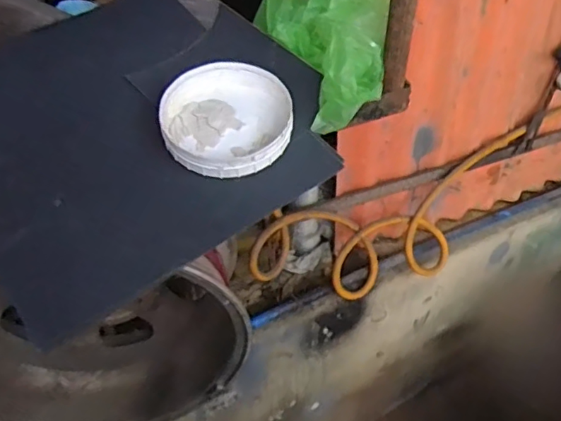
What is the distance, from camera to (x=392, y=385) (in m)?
1.448

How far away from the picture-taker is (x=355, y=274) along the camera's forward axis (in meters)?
1.025

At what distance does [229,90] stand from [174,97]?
0.043m

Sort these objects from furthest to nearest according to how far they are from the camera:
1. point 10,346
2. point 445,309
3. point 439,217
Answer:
point 445,309 > point 439,217 > point 10,346

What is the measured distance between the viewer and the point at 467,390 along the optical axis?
60.22 inches

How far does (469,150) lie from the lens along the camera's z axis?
102.0 cm

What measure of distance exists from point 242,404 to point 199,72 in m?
0.899

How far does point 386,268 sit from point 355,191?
0.178 metres

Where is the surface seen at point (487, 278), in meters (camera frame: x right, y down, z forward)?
(0.497, 0.162, 1.250)

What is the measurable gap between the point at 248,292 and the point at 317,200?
0.701 ft

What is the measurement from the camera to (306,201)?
95.0 cm

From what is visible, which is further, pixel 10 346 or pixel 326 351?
pixel 326 351

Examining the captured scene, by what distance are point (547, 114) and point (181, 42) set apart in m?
0.841

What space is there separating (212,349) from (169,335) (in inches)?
3.87

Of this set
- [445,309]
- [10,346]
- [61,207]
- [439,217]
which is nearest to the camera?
[61,207]

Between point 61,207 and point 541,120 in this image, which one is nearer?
point 61,207

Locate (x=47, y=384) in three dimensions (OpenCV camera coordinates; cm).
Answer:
(-32.8, 24.6, 78.8)

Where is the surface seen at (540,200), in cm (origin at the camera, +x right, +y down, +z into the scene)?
(58.5, -2.2, 116.3)

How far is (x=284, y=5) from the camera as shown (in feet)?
1.443

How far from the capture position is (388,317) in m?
1.146

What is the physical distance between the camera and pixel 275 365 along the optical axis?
109.5 cm

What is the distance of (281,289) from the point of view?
101.1cm

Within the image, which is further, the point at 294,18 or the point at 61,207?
the point at 294,18
